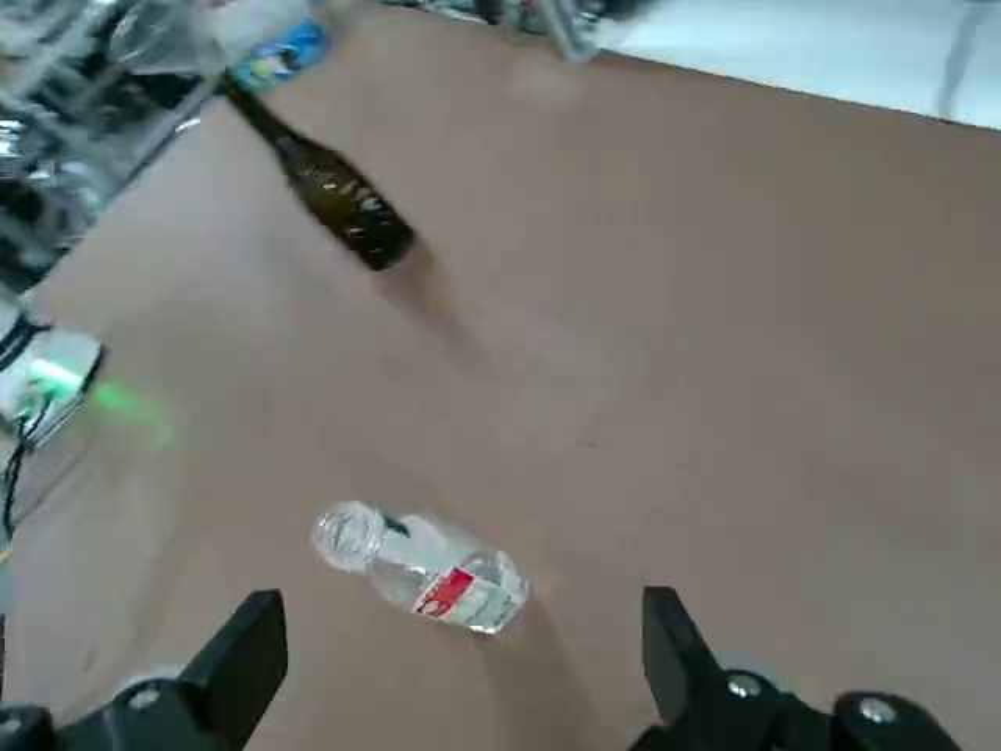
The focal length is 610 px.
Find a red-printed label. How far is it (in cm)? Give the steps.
Pixel: (449, 587)
Edge pixels: (425, 616), (464, 571)
Size in the image = √((464 − 425)² + (616 − 571)²) = 60 px
True size ≈ 4.2 cm
Distance from the camera = focal length × true size ÷ size in the image = 610 × 4.2 ÷ 60 = 42.7 cm
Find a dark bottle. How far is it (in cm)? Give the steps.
Pixel: (335, 191)
Edge pixels: (223, 80), (401, 258)
Size in the image = √((401 − 223)² + (258 − 80)²) = 252 px
True size ≈ 29.0 cm
Distance from the camera = focal length × true size ÷ size in the image = 610 × 29.0 ÷ 252 = 70.2 cm
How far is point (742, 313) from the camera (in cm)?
52.7
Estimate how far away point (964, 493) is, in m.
0.387
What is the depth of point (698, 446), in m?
0.492
